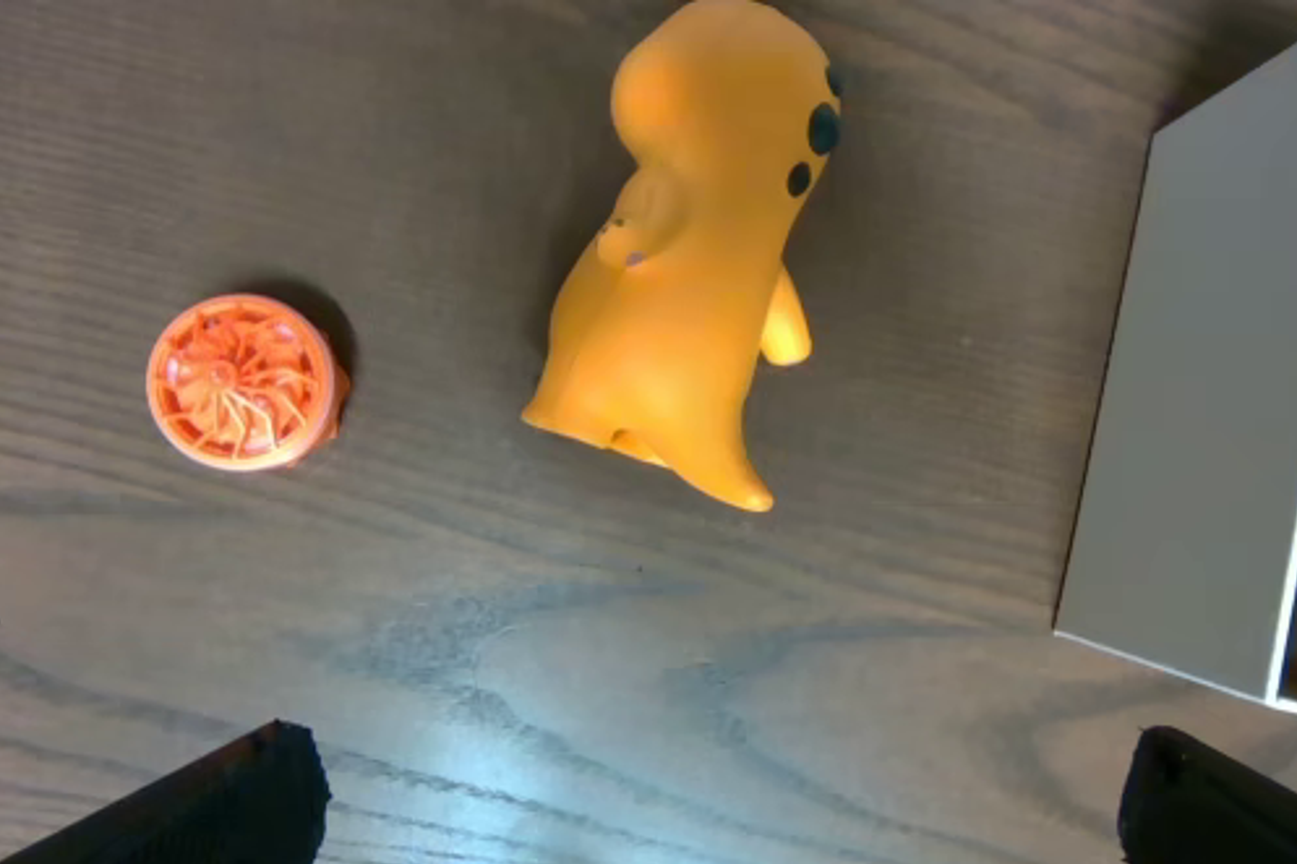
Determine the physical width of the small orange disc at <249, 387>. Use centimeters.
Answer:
~5.2 cm
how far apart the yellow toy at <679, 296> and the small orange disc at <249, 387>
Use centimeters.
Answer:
~13.0 cm
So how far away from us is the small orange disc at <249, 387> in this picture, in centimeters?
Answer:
~24.5 cm
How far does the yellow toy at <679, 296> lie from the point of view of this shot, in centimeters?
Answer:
~22.0 cm
